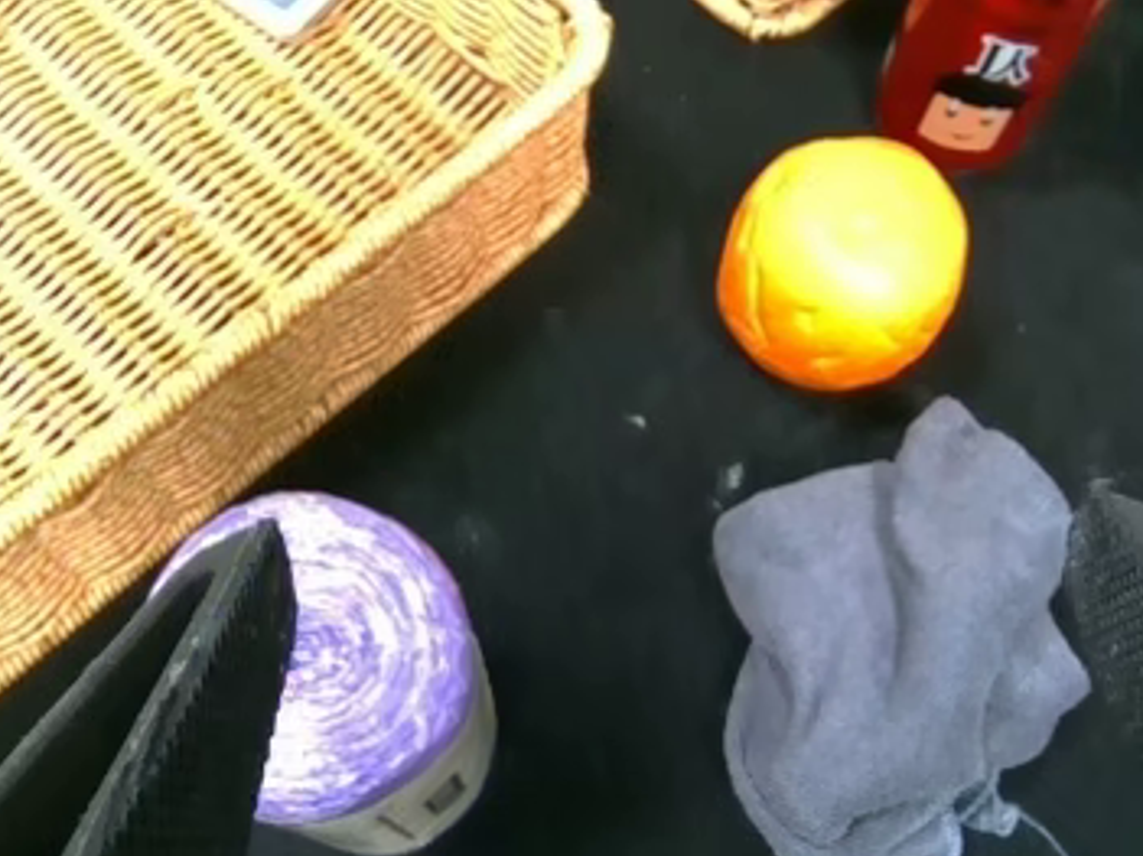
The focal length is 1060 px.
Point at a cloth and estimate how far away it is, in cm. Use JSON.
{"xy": [906, 659], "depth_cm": 25.8}
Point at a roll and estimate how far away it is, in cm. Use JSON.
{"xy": [350, 659], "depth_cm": 19.2}
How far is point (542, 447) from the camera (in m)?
0.33
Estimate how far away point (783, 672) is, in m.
0.27
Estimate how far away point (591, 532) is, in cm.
32.1
